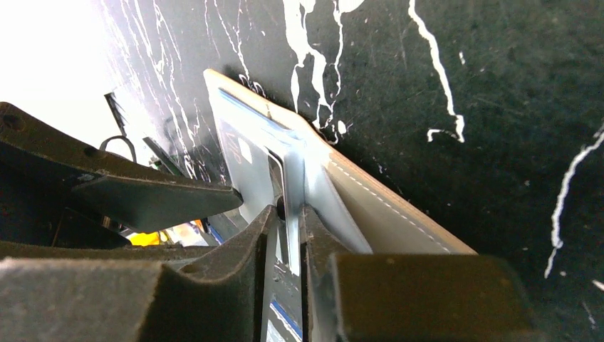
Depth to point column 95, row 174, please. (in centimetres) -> About 15.0 cm.
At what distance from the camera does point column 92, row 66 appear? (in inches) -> About 22.6 in.
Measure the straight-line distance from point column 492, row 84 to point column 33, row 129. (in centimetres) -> About 18.1 cm.
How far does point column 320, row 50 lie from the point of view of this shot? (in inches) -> About 4.0 in.
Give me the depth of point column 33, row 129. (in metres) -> About 0.140 m.
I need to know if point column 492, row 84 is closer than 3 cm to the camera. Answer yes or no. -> No.
